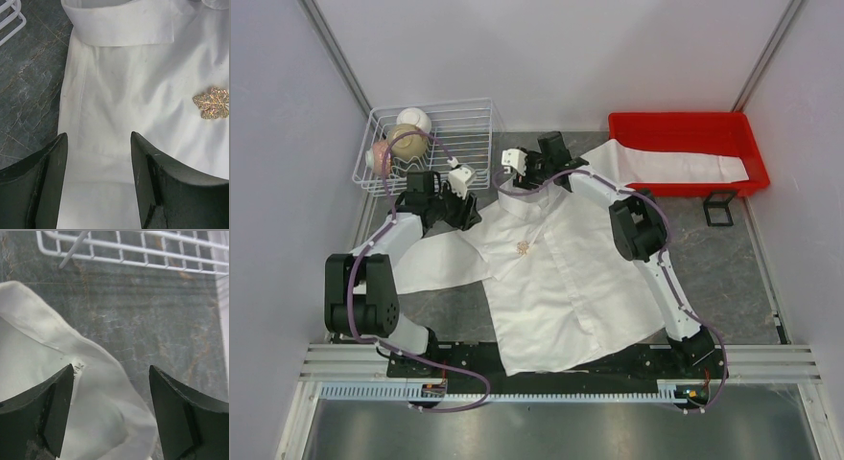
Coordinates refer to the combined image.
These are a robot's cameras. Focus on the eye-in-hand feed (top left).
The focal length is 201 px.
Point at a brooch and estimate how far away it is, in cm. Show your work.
Position in the image: (214, 102)
Opposite edges: (209, 88), (224, 118)
Span in the image = √((224 − 209)² + (118 − 88)²) = 34 px
Physical span ≈ 4.0 cm
Distance = focal length × physical span / span in the image = 201 × 4.0 / 34 = 23.6 cm
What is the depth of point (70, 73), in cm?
21.4
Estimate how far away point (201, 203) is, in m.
0.050
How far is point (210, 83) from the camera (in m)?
0.236
